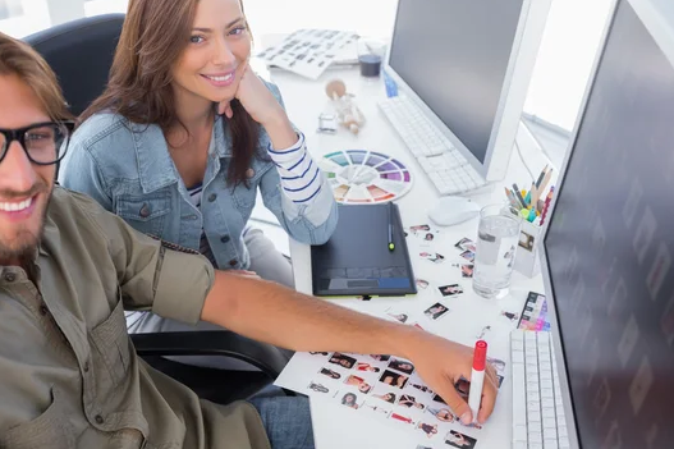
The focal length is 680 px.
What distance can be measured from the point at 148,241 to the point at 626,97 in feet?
2.73

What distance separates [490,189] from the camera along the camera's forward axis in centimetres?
165

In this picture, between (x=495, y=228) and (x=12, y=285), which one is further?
(x=495, y=228)

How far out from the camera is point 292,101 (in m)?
2.10

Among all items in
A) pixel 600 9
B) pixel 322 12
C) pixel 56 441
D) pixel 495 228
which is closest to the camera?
pixel 56 441

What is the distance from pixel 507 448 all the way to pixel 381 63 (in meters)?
1.53

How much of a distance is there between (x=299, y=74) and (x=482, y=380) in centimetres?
148

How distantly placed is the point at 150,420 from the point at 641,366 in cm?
81

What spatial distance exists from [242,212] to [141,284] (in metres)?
0.44

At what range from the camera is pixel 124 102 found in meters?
1.42

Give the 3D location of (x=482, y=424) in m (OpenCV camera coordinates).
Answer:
(0.22, 0.31, 1.05)

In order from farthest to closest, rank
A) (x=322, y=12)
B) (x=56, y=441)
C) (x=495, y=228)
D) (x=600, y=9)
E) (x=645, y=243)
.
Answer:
(x=322, y=12), (x=600, y=9), (x=495, y=228), (x=56, y=441), (x=645, y=243)

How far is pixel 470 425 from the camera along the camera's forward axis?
1051 mm

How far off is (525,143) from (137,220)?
3.33 feet

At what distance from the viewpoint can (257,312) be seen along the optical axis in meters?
1.27

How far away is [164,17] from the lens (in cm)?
136

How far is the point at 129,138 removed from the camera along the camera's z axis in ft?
4.65

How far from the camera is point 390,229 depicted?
1497 millimetres

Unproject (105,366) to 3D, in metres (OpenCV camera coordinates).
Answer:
(-0.39, 0.24, 1.13)

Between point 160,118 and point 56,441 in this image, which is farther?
point 160,118

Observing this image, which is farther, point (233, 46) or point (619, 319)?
point (233, 46)

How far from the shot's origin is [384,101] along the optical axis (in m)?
2.06

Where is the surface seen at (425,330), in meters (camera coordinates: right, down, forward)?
(0.16, 0.19, 1.21)
